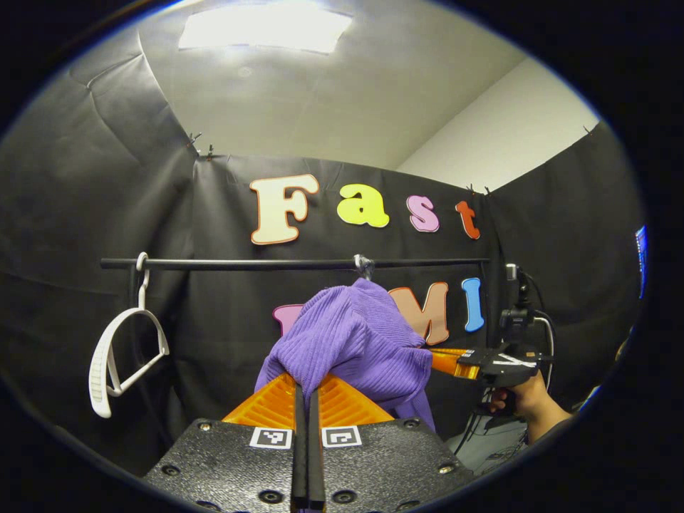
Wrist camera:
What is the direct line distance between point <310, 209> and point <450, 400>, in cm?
105.0 centimeters

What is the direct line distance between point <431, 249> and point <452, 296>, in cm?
25.2 centimeters

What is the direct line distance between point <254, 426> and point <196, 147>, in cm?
103.4 centimeters

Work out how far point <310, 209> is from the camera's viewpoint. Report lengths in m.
0.795 meters

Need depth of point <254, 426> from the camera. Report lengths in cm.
6.2 centimeters

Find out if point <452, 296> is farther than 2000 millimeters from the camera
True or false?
False

